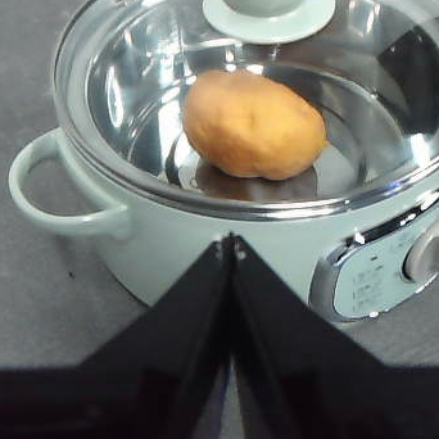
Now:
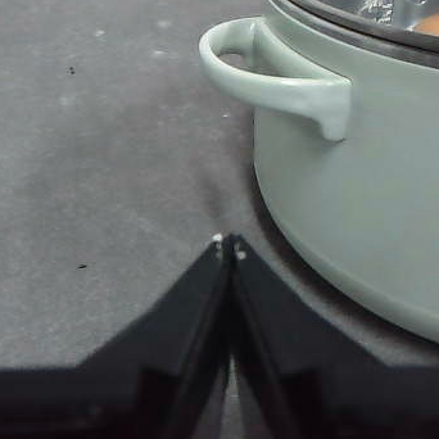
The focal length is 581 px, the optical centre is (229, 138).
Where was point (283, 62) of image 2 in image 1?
[78, 185]
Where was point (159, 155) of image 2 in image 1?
[6, 193]
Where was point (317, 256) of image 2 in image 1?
[138, 292]
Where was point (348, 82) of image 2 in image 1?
[126, 208]
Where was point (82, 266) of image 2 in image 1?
out of view
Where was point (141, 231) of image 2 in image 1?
[2, 276]
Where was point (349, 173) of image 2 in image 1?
[142, 255]
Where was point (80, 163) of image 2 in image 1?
out of view
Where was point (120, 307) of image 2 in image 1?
out of view
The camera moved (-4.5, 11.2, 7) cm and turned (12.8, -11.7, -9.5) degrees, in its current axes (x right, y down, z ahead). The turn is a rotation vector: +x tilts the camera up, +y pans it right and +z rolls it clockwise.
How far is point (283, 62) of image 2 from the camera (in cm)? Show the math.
Match in image 1: (78, 185)
Lens distortion: small
Without the rotation = (78, 185) rotated by (-12.8, 11.7, 9.5) degrees = (180, 300)
Disparity in y = 300 - 62 = 238 px
Pixels from centre = 300 - 138 = 162 px
Depth = (focal length * move down - pixels from centre * move ahead) / disparity = (581 * 11.2 - 162 * 7) / 238 = (6507.2 - 1134) / 238 = 5373.2 / 238 = 22.6 cm
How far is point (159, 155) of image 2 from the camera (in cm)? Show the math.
Match in image 1: (6, 193)
Lens distortion: small
Without the rotation = (6, 193) rotated by (-12.8, 11.7, 9.5) degrees = (111, 294)
Disparity in y = 294 - 155 = 139 px
Pixels from centre = 294 - 138 = 156 px
Depth = (focal length * move down - pixels from centre * move ahead) / disparity = (581 * 11.2 - 156 * 7) / 139 = (6507.2 - 1092) / 139 = 5415.2 / 139 = 39.0 cm
